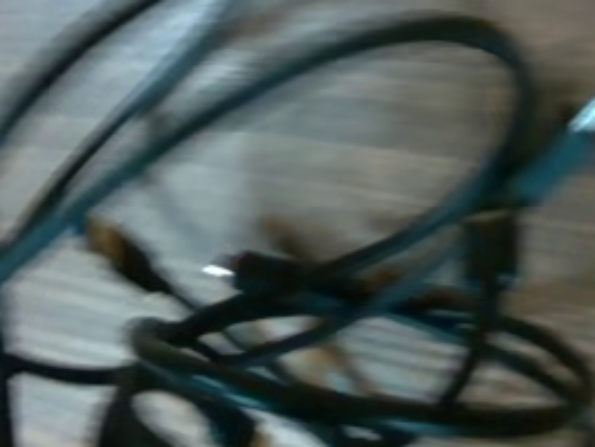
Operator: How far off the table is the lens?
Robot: The camera is at 0.201 m.
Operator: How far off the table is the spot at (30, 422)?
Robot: Its height is 0.000 m.
